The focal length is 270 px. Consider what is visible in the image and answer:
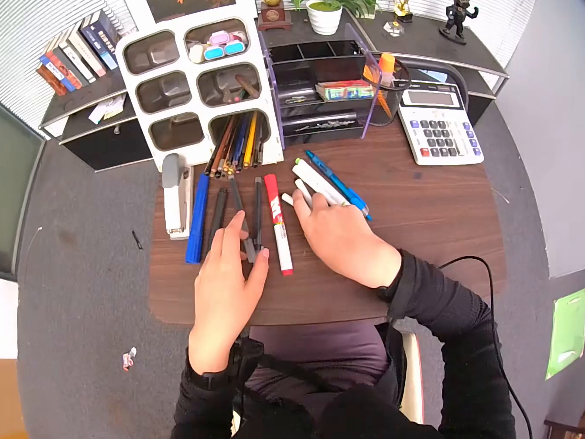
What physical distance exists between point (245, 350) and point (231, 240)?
0.442 feet

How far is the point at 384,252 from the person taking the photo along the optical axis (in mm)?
275

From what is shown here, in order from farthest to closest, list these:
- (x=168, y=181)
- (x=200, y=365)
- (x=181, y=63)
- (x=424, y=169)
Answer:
1. (x=424, y=169)
2. (x=168, y=181)
3. (x=181, y=63)
4. (x=200, y=365)

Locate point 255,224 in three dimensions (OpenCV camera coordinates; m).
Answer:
(-0.051, 0.007, 0.370)

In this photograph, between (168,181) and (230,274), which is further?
(168,181)

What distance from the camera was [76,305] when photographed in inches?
40.60

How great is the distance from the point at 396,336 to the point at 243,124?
609 mm

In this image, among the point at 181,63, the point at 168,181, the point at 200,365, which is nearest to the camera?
the point at 200,365

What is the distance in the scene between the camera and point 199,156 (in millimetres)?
400

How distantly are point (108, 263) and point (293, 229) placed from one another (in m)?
1.173

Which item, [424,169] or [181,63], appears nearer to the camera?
[181,63]

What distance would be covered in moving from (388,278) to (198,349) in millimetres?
220

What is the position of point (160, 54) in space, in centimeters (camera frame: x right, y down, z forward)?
(-21.4, -29.5, 36.2)

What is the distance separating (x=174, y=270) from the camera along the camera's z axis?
360 millimetres

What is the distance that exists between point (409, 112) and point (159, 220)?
457mm

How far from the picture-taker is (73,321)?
1004 mm

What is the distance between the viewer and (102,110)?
0.936 meters

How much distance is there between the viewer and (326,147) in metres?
0.412

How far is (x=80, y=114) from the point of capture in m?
0.923

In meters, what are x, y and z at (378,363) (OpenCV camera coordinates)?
(0.186, 0.281, 0.463)

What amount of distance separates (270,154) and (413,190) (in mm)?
224

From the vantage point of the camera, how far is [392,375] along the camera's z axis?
46.8 cm

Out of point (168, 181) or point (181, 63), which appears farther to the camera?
point (168, 181)
